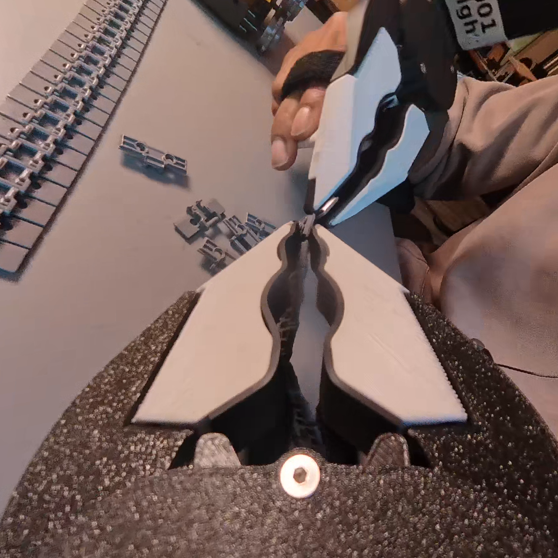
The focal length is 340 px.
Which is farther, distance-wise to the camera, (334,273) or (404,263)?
(404,263)

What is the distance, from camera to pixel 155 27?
0.860ft

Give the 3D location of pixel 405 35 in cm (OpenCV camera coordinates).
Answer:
(6.7, -12.7, 16.5)

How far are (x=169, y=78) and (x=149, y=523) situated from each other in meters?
0.27

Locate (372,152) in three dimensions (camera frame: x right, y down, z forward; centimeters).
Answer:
(5.0, -6.7, 17.0)

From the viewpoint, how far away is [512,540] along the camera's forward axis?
4.5cm

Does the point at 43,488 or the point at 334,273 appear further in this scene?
the point at 334,273

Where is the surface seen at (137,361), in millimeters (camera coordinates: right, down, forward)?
(-31, 18, 79)

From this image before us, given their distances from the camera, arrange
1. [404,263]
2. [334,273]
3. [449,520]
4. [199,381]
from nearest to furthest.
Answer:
[449,520]
[199,381]
[334,273]
[404,263]

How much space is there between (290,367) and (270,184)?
0.471 feet

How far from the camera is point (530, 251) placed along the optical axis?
25.3 cm

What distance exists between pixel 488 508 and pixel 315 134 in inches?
6.47

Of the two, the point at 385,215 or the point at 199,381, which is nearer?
the point at 199,381

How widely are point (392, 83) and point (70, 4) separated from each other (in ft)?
0.69

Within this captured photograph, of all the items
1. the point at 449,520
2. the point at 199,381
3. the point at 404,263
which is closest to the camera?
the point at 449,520

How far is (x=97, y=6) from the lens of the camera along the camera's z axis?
0.757 feet

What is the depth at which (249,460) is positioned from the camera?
164 millimetres

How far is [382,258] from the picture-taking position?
12.74 inches

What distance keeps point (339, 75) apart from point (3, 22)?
180 mm

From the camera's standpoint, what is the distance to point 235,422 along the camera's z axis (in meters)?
0.07

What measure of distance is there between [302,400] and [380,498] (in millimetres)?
148

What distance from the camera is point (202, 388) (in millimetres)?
73

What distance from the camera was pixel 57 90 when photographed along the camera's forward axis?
0.592 ft
